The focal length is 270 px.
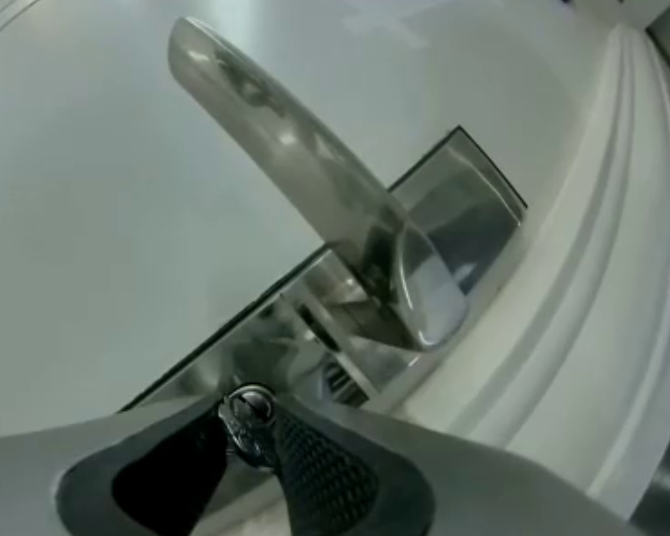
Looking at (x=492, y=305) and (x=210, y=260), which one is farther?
(x=492, y=305)

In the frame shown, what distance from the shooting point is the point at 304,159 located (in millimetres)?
70

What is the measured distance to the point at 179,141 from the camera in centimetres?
12.7

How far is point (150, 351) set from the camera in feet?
0.35

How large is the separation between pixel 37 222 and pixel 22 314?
0.06 metres

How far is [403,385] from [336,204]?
10.2 centimetres

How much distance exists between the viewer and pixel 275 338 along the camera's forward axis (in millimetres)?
115

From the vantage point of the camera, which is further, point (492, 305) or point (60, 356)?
point (492, 305)

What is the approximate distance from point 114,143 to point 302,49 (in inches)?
5.44

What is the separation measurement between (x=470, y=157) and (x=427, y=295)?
131 millimetres

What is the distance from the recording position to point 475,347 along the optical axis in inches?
5.37

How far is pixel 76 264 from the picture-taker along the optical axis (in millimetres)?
102

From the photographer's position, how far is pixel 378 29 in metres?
0.18

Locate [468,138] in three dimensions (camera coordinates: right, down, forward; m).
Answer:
(0.090, -0.082, 0.171)

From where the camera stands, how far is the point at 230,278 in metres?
0.12

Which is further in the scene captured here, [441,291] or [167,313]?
[167,313]

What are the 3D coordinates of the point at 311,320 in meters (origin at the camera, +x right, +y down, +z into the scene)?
(-0.010, 0.023, 0.117)
